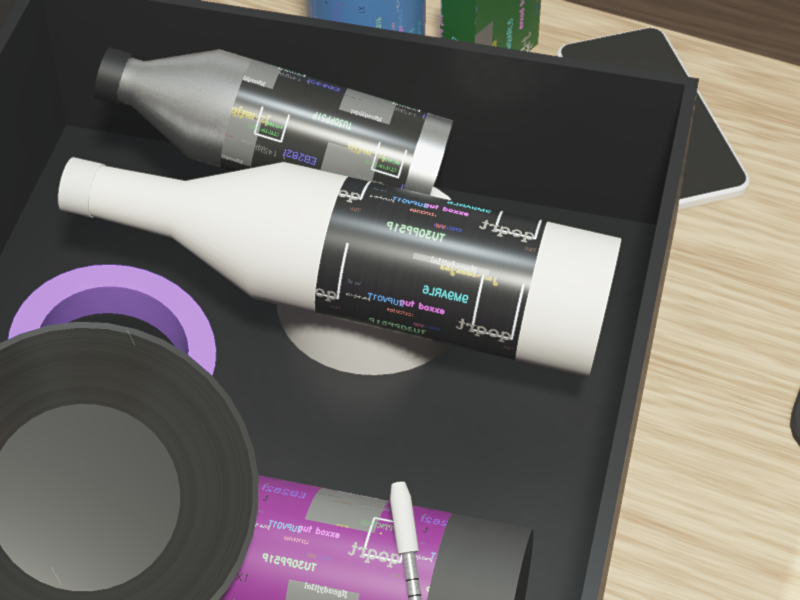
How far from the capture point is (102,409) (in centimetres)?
91.0

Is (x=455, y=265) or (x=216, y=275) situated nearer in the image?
(x=455, y=265)

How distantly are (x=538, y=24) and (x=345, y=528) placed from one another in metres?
0.468

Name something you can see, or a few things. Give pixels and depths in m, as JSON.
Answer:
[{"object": "plug", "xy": [406, 536], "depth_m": 0.883}]

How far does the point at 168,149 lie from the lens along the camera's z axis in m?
1.194

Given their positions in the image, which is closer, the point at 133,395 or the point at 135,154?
the point at 133,395

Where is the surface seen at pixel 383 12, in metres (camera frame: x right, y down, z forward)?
(-0.010, -0.176, 1.149)

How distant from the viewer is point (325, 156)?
1.038 metres

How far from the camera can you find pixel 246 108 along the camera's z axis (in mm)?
1037

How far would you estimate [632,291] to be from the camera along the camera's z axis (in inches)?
43.95

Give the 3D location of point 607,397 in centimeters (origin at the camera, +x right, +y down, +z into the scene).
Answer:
(11.7, 5.5, 106.4)

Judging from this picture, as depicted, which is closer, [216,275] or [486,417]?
[486,417]

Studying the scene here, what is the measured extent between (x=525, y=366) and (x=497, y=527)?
0.183m

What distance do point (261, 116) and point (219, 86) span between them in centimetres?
2.9

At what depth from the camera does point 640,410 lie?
106.2 centimetres

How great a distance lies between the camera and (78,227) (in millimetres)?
1150

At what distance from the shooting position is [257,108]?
1037 millimetres

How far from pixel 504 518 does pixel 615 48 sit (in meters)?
0.380
